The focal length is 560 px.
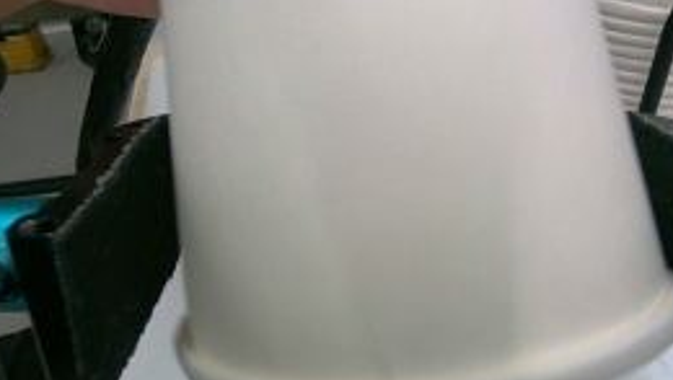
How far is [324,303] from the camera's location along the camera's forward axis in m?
0.071

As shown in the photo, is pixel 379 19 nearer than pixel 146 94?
Yes

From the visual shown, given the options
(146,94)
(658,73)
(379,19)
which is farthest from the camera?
(146,94)

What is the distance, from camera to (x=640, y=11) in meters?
0.208

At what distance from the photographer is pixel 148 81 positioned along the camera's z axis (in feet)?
1.519

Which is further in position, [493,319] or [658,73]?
[658,73]

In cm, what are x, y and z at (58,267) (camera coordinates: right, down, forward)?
(-3.6, 1.0, 7.4)

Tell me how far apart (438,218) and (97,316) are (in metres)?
0.050

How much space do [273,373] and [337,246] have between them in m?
0.019

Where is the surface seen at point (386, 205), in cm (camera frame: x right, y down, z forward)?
(0.6, 0.2, 6.9)

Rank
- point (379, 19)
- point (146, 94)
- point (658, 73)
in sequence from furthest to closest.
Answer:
point (146, 94) → point (658, 73) → point (379, 19)

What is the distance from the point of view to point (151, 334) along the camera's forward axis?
0.244m

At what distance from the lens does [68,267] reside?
0.248 ft

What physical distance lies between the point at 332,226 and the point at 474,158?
2.0cm

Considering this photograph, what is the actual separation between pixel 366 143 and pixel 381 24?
1.5 cm

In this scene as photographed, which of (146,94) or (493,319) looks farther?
(146,94)

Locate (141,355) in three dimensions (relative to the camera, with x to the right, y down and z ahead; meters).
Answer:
(-0.081, 0.068, 0.236)

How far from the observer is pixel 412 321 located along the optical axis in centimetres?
7.0

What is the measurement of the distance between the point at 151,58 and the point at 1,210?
45.0cm

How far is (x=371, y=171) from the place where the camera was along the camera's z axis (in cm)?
6.9

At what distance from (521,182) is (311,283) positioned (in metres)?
0.029

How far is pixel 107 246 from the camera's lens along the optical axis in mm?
83

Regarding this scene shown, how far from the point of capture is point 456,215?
69mm
